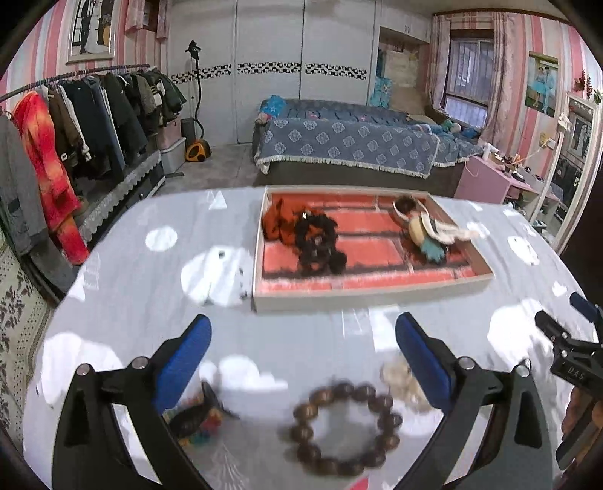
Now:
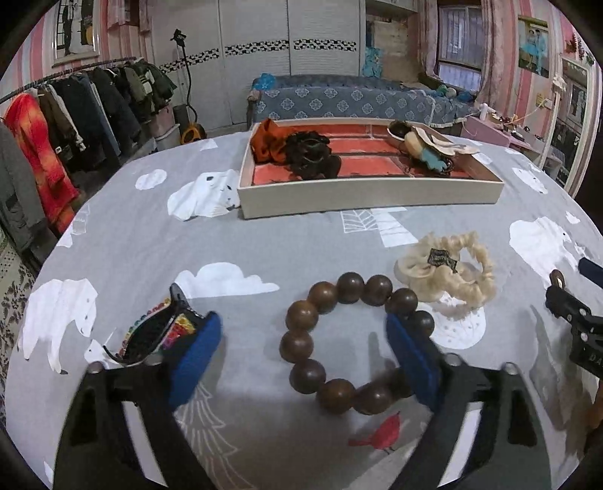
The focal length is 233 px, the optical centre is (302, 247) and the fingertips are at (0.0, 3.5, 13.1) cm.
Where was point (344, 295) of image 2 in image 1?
[338, 397]
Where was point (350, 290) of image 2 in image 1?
[343, 394]
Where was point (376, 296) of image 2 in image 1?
[362, 399]
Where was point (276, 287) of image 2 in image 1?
[285, 384]
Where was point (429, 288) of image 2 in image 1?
[404, 391]
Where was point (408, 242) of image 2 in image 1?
[395, 346]
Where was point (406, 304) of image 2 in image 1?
[384, 406]
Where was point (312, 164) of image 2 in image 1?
[320, 261]
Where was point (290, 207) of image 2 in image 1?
[298, 308]
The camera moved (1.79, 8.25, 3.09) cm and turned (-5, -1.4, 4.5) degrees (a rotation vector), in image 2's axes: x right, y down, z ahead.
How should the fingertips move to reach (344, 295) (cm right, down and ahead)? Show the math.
In image 1: (338, 397)
Lens distortion: too large to triangulate
Depth by eye ≈ 15.1 cm
Right of the camera = (x − centre x) × depth / focal length = (344 − 302) × 15.1 / 233 = 2.7 cm
Down from the camera = (y − centre y) × depth / focal length = (295 − 247) × 15.1 / 233 = 3.1 cm
Offset = (right, down, depth) − fingertips = (2.7, 3.1, 15.1) − (0.0, 3.5, 13.1) = (2.7, -0.4, 2.0) cm
Would closing now pinch that exact spot? no
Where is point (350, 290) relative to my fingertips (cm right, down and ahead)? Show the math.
In image 1: (343, 394)
Lens distortion: too large to triangulate
Depth by eye ≈ 15.0 cm
Right of the camera = (x − centre x) × depth / focal length = (350 − 302) × 15.0 / 233 = 3.1 cm
Down from the camera = (y − centre y) × depth / focal length = (290 − 247) × 15.0 / 233 = 2.8 cm
Offset = (right, down, depth) − fingertips = (3.1, 2.8, 15.0) − (0.0, 3.5, 13.1) = (3.1, -0.7, 1.9) cm
Would closing now pinch that exact spot? no
